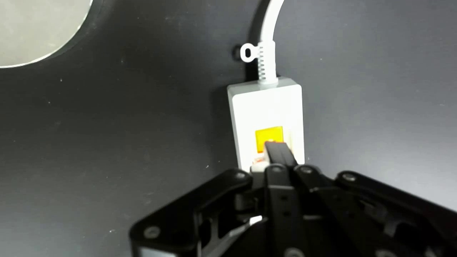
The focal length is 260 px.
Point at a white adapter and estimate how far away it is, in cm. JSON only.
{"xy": [265, 104], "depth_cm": 18.3}
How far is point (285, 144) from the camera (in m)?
0.161
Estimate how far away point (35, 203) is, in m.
0.230
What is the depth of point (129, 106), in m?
0.209
